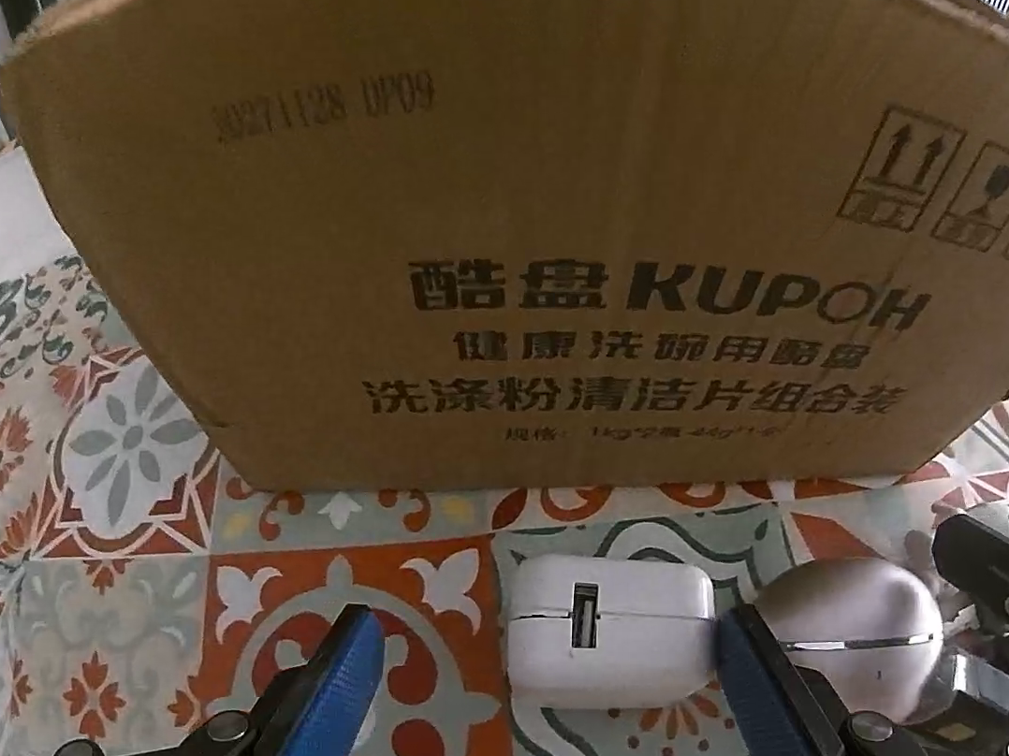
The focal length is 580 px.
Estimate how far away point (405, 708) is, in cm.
14.4
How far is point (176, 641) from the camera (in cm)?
14.7
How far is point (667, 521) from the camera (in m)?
0.175
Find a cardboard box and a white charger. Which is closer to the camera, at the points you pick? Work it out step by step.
Cardboard box: pixel (474, 181), depth: about 7.6 cm
White charger: pixel (599, 632), depth: about 11.4 cm
Compare the depths: 7.6 < 11.4
Closer: cardboard box
